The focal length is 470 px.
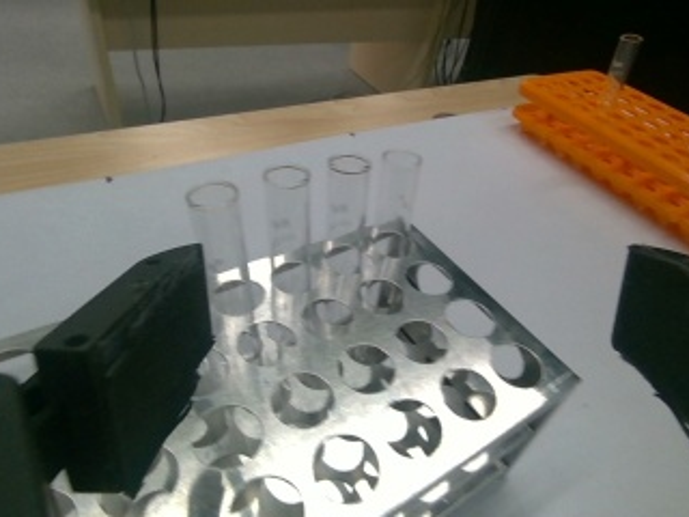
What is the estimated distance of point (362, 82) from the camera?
2.238m

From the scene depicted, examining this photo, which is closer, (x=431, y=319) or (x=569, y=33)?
(x=431, y=319)

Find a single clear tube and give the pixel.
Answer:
(625, 57)

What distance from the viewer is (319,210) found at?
1.079 feet

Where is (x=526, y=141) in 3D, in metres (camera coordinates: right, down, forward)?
(0.180, -0.116, 0.453)

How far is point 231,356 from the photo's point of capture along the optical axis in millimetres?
147

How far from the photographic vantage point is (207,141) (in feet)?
1.357

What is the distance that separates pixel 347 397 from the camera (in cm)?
14.0

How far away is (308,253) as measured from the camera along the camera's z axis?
0.173m

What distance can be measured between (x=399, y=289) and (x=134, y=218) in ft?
0.648

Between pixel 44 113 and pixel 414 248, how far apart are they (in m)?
1.940

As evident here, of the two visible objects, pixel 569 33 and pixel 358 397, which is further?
pixel 569 33

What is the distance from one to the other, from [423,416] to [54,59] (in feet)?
8.088

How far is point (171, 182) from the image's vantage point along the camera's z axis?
0.330 m

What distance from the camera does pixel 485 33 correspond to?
4.521 ft

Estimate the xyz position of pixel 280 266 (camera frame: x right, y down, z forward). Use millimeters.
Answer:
(-23, 3, 172)

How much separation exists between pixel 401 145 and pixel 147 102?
5.440 feet
